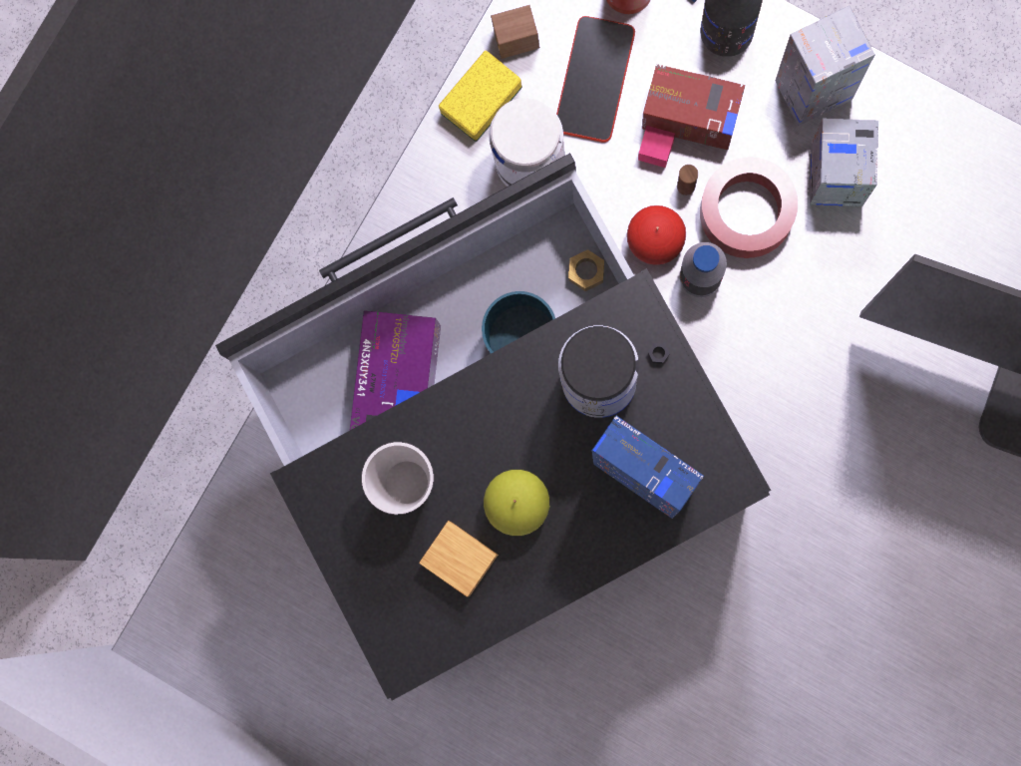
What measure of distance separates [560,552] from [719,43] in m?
0.704

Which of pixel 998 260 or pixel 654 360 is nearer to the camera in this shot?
pixel 654 360

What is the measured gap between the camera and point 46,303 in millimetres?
2084

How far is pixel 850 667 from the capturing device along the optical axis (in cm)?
205.4

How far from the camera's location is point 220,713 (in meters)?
2.090

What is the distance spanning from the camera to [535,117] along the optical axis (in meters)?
1.999

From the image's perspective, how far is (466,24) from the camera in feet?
9.401

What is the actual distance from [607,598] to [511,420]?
0.387 meters

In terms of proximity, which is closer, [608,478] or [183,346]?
[608,478]

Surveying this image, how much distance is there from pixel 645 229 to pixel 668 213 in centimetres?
3.5

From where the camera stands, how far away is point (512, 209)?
1.845m

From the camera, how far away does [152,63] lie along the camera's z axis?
6.562 ft

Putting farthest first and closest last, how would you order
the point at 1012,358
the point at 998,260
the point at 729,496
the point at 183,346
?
the point at 183,346 → the point at 998,260 → the point at 1012,358 → the point at 729,496

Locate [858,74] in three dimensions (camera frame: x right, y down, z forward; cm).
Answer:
(40.4, -35.8, 200.5)

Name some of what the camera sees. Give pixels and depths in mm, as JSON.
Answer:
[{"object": "sponge", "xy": [480, 95], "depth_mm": 2122}, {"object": "box", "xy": [693, 106], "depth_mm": 2066}]

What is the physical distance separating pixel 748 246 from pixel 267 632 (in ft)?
2.438

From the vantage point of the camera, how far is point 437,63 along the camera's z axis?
2861mm

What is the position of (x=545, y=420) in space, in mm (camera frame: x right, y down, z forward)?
(36, 38, 1780)
